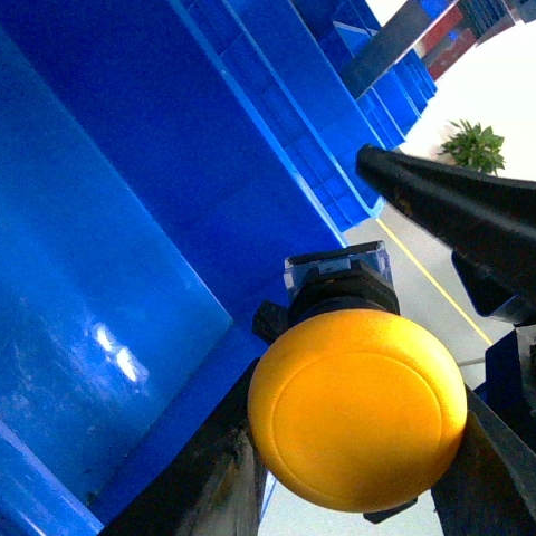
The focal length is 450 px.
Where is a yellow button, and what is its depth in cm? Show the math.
Location: (356, 408)
Edges: (357, 309), (357, 511)
Size in pixels = 511 - 309 = 202 px
True size ≈ 3.5 cm
Distance from the camera = focal length * true size / size in pixels = 450 * 3.5 / 202 = 7.8 cm
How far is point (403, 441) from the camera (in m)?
0.074
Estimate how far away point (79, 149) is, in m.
0.424
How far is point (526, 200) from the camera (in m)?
0.125
